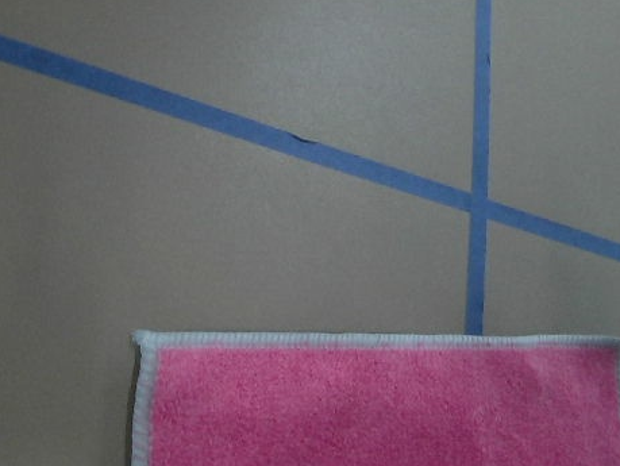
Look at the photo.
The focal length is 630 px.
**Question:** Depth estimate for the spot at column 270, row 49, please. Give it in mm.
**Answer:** The camera is 281 millimetres from the spot at column 270, row 49.

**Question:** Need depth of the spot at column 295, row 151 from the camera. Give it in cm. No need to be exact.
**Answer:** 27 centimetres, roughly.

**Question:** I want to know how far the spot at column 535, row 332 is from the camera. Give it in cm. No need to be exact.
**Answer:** Around 31 centimetres.

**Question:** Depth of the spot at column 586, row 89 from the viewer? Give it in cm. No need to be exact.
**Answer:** Depth: 37 centimetres.

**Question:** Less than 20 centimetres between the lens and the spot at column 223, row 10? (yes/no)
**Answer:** No

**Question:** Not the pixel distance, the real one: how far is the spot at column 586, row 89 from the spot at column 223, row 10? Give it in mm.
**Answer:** roughly 217 millimetres

